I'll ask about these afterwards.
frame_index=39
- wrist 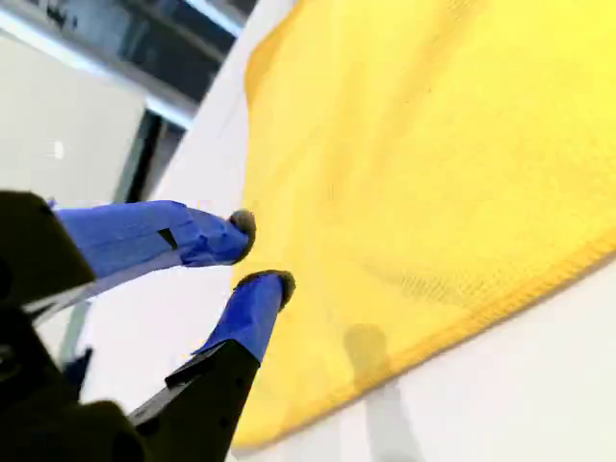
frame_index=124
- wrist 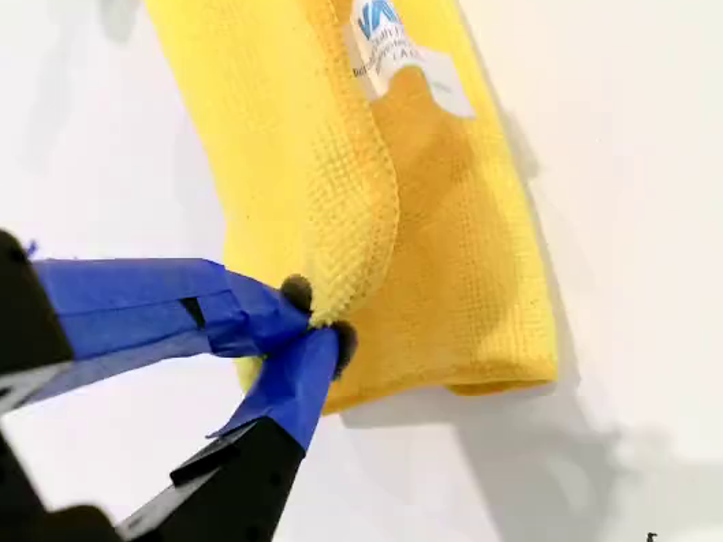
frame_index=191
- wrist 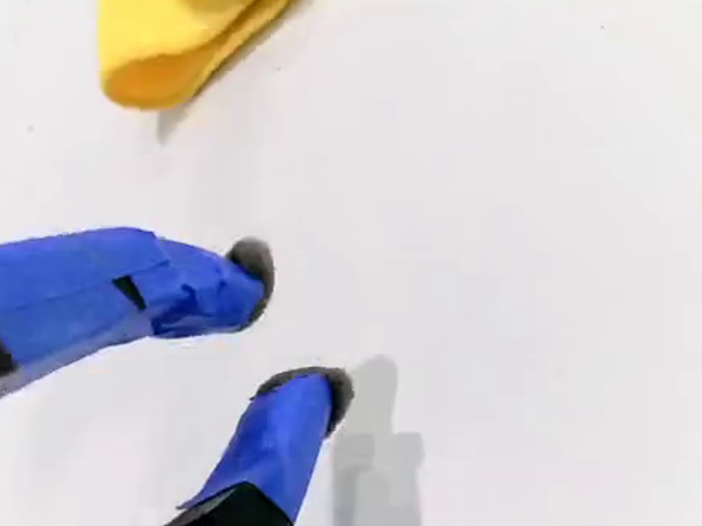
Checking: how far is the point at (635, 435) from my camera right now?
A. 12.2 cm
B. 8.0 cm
A
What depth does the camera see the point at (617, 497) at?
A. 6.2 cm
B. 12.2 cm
B
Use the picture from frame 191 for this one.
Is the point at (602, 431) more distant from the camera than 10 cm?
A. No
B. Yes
B
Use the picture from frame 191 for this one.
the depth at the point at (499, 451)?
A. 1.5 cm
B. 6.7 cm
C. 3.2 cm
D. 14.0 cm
D
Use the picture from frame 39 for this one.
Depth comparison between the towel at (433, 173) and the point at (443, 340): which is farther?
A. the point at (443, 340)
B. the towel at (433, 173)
B
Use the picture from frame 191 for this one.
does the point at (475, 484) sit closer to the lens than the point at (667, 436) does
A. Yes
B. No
B
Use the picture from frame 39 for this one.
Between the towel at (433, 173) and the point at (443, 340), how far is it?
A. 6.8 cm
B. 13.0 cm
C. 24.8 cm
A
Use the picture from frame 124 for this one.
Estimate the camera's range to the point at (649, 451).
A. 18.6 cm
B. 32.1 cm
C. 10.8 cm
A
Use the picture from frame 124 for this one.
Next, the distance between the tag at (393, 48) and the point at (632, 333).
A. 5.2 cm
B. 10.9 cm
B
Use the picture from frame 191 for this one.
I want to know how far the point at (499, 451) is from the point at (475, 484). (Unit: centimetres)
0.9 cm
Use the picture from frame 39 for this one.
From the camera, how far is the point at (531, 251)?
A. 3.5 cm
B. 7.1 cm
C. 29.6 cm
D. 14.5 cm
D
